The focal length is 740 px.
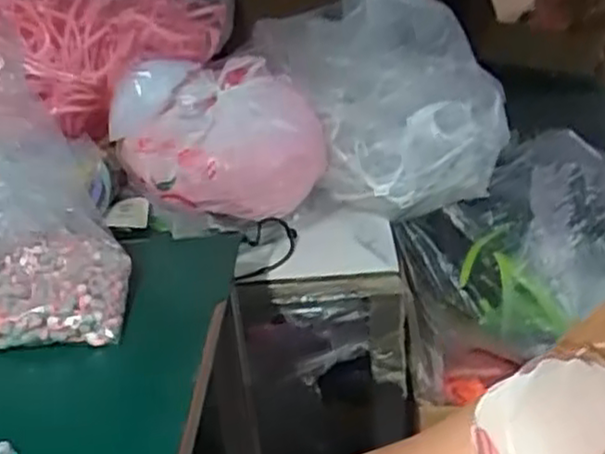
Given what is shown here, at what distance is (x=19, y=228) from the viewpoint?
705mm

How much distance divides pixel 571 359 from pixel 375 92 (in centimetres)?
79.3

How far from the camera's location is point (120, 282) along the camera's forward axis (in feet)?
2.270

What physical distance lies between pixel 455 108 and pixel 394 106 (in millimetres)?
89

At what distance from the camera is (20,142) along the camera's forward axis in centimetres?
70.4

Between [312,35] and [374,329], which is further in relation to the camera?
[312,35]

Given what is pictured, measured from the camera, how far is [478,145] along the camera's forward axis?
993mm

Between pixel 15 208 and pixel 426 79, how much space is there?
0.619 metres

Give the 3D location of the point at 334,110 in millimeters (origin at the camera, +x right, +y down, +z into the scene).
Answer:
(44, -160, 1018)

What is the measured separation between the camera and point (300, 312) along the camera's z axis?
0.899m

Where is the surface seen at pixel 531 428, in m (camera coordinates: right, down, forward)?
(0.088, 0.077, 0.288)

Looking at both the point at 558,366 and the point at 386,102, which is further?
the point at 386,102

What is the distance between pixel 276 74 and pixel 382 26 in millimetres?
160

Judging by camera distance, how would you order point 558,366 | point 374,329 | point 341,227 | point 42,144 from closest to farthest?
point 558,366 < point 42,144 < point 374,329 < point 341,227

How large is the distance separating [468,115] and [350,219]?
0.213m

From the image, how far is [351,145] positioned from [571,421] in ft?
2.552

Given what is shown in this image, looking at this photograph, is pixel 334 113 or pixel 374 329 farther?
pixel 334 113

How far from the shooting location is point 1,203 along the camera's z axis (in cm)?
69.2

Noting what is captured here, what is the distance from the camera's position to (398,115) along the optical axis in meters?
1.063

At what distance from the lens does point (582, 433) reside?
0.901 ft

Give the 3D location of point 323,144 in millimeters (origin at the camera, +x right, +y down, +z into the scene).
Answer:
(29, -114, 1012)

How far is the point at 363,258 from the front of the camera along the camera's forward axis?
0.922m

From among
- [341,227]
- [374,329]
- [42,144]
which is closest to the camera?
[42,144]
